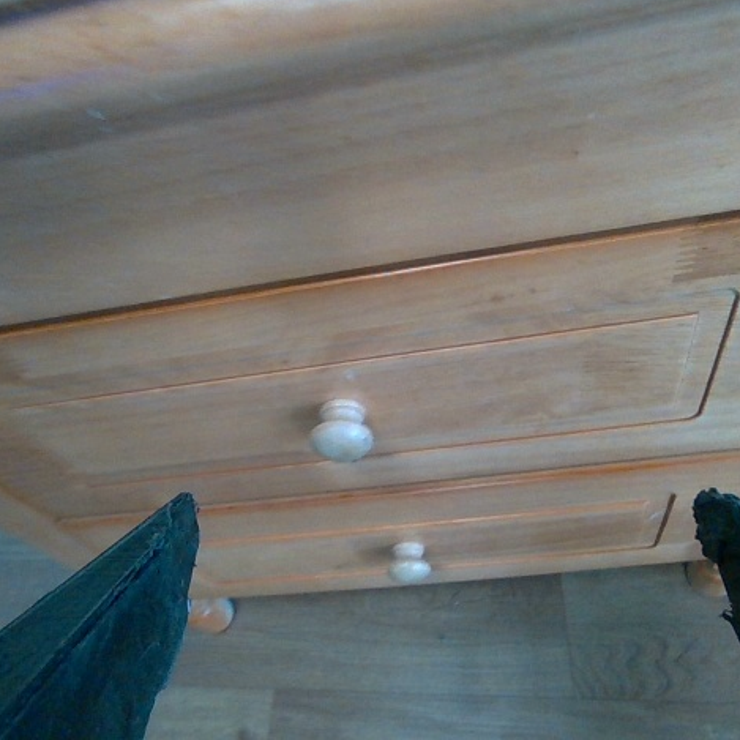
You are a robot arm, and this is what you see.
- Hey, is the hand aimed at the round wooden knob seen at column 343, row 439 to within about 4 centimetres?
(1) No
(2) Yes
- 1
- Forward gap along the tool axis between gripper tips and the round wooden knob seen at column 343, row 439?
(1) 11.8 centimetres
(2) 7.9 centimetres
- 1
